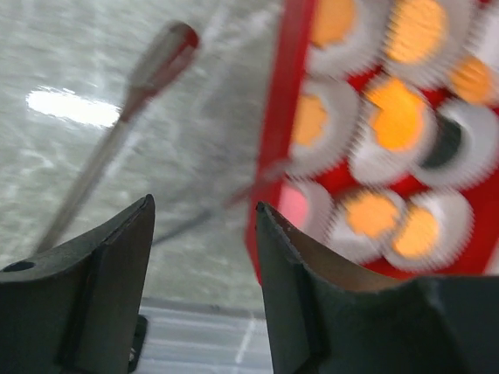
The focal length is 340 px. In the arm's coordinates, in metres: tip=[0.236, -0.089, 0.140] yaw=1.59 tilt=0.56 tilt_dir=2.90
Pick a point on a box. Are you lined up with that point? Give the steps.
Box: at (285, 128)
Going straight down, the gripper lands at: (186, 133)
Error right in the image ≈ 0.061 m
Error up in the image ≈ 0.015 m
Image right, in the arm's axes = (cos(yaw), sin(yaw)) = (cos(1.59), sin(1.59)) = (-0.019, 1.000)
Image up, in the arm's axes = (-sin(yaw), cos(yaw)) = (-1.000, -0.019)
Move = error right × image right + error up × image up = 0.061 × (-0.019, 1.000) + 0.015 × (-1.000, -0.019) = (-0.016, 0.061) m
New position = tip + move = (0.236, -0.089) + (-0.016, 0.061) = (0.220, -0.028) m
Distance to move = √((-0.016)² + 0.061²) = 0.063 m
Lined up (within 0.02 m)? 0.063 ≥ 0.02, so no
